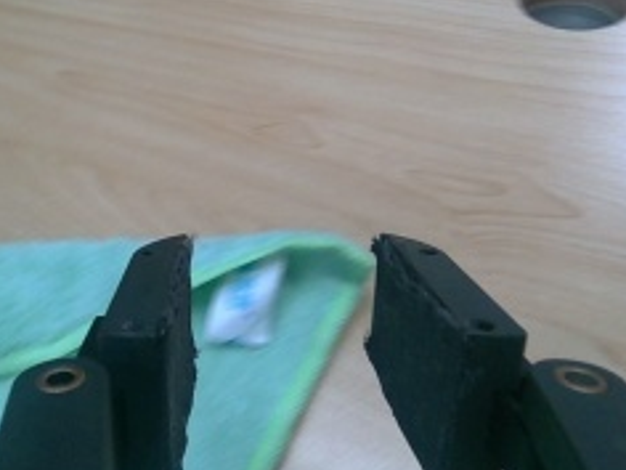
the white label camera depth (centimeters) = 20.3
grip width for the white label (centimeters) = 2.2
